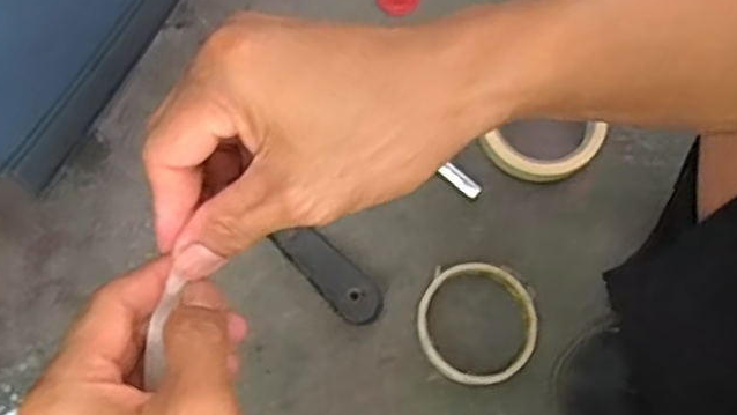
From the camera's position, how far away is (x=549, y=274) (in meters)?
0.63

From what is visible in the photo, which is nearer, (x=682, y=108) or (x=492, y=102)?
(x=492, y=102)

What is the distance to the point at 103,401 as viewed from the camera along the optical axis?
0.27m

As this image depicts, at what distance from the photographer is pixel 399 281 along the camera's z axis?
61.0cm

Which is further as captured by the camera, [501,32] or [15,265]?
[15,265]

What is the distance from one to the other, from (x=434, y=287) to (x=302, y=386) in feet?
0.39

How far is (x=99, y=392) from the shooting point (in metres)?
0.27

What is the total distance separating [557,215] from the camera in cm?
62.8

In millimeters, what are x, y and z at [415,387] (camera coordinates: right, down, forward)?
(33, 129, 590)

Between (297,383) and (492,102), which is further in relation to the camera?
(297,383)

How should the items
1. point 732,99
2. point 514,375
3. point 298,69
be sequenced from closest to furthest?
1. point 298,69
2. point 732,99
3. point 514,375

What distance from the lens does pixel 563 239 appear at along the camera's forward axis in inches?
24.83

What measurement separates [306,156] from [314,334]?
1.101ft

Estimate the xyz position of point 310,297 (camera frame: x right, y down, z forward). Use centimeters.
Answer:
(-4.3, 6.6, 60.7)

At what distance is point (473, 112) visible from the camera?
282 millimetres

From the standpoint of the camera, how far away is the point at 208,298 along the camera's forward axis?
31.2 centimetres

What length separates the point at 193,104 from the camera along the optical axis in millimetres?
278

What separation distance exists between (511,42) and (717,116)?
3.75 inches

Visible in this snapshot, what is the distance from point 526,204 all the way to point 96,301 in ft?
1.30

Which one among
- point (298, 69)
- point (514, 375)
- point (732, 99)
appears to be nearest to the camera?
point (298, 69)

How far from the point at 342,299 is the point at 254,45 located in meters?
0.34

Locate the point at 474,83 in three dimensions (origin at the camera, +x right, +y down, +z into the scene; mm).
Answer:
(36, -42, 280)

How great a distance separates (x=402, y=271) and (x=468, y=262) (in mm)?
49
